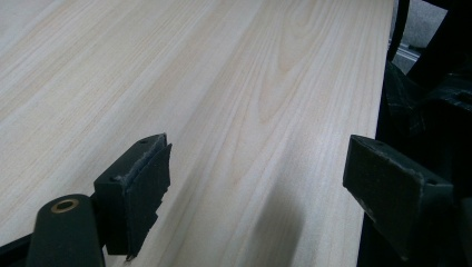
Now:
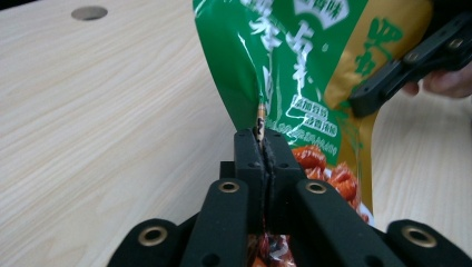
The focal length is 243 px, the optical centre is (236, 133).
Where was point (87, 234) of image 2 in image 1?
out of view
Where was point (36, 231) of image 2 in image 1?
out of view
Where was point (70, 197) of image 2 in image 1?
out of view
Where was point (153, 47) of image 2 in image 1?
out of view
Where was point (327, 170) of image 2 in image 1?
out of view
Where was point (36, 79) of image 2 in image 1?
out of view
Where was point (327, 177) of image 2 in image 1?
out of view
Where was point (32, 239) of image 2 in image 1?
out of view
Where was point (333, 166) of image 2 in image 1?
out of view
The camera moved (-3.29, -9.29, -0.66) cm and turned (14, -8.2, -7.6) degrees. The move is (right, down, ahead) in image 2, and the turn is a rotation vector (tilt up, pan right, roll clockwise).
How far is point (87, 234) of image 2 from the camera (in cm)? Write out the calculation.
Match in image 1: out of view, so can't triangulate
Depth by eye ~ 16.8 cm
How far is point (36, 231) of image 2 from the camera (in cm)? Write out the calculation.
Match in image 1: out of view, so can't triangulate
Depth by eye ~ 16.6 cm
